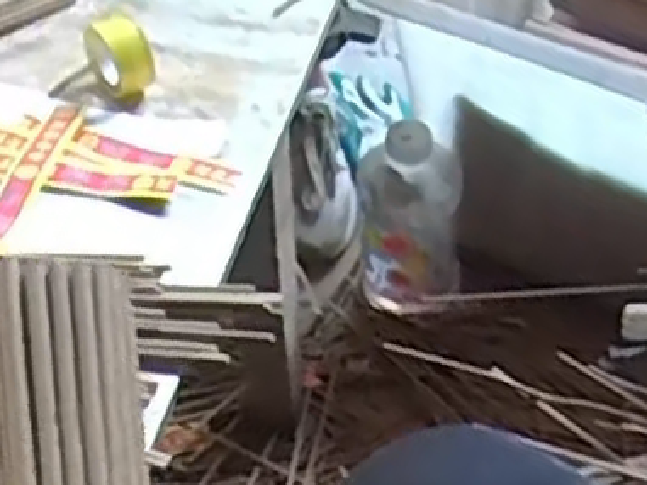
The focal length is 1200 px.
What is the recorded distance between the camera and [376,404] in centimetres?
105.5

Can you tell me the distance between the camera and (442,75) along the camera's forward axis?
1.02 m

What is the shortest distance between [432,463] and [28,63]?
0.36 metres

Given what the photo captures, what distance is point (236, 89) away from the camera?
662 mm

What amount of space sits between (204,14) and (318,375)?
42.9cm

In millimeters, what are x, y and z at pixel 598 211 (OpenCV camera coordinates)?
(238, -27, 1024)

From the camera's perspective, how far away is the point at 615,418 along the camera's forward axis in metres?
0.74

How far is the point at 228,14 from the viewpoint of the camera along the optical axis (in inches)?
28.29

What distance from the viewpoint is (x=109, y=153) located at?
0.62 metres

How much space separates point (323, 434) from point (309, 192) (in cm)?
25.0

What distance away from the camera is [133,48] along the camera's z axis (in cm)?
63.4

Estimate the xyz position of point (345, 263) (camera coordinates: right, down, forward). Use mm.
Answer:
(22, 21, 1161)

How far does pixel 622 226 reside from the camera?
1019mm

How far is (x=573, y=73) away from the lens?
0.90 metres

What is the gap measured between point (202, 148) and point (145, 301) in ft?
0.40

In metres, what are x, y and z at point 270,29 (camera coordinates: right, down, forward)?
(-0.031, -0.126, 0.714)

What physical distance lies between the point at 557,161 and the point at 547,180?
1.29 inches

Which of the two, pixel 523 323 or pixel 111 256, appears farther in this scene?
pixel 523 323

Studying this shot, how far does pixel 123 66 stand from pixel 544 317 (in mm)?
581
